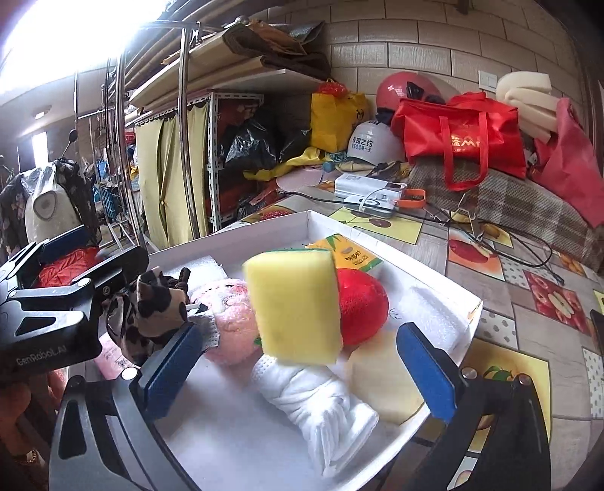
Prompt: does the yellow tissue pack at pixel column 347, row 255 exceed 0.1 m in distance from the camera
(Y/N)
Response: Y

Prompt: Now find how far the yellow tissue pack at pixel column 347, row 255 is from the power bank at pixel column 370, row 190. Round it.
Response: 0.27 m

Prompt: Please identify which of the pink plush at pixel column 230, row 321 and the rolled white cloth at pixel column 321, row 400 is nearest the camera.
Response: the rolled white cloth

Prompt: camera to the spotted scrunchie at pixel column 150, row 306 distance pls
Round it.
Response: 0.10 m

